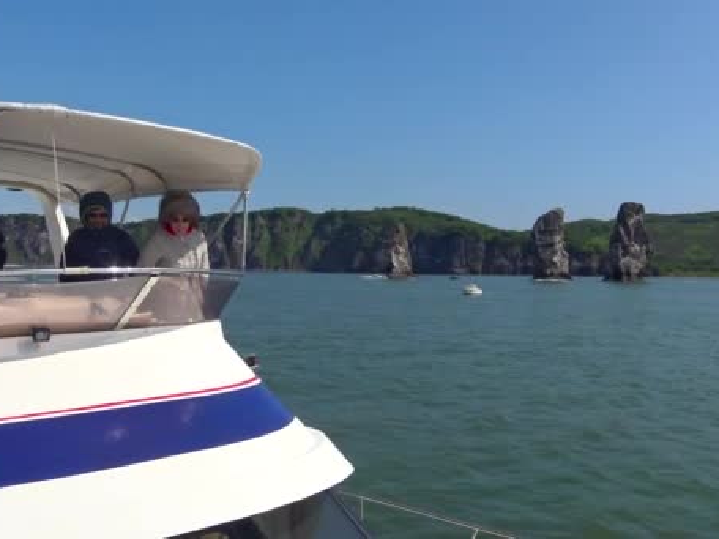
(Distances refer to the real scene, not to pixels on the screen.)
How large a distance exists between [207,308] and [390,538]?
5744 millimetres

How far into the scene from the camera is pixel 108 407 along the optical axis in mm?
3520

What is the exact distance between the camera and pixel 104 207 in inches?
190

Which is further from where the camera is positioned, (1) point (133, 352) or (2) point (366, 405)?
(2) point (366, 405)

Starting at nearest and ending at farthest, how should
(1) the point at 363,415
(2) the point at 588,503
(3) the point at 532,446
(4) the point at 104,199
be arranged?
(4) the point at 104,199 → (2) the point at 588,503 → (3) the point at 532,446 → (1) the point at 363,415

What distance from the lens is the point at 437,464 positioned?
12.7 m

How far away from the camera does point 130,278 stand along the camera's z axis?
4129mm

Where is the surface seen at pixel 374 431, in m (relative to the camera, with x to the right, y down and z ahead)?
(0.34, 3.62, 15.29)

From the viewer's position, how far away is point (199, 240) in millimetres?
5316

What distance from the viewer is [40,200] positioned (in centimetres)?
800

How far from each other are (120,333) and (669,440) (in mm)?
14241

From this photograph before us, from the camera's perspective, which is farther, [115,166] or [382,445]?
[382,445]

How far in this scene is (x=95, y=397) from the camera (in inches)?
139

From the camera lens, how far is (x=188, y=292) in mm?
4397

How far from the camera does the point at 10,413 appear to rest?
3.31 m

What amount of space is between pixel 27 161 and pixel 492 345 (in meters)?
30.4

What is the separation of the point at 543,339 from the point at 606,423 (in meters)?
21.7

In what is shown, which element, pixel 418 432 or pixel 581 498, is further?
pixel 418 432

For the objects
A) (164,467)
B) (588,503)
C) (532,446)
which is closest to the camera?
(164,467)

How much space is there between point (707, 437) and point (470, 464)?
6.54 metres

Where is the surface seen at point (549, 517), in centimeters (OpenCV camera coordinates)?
(284, 371, 1013)

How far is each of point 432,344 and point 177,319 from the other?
102 ft

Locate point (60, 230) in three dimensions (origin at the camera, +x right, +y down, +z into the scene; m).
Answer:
(-3.49, -0.45, 8.12)
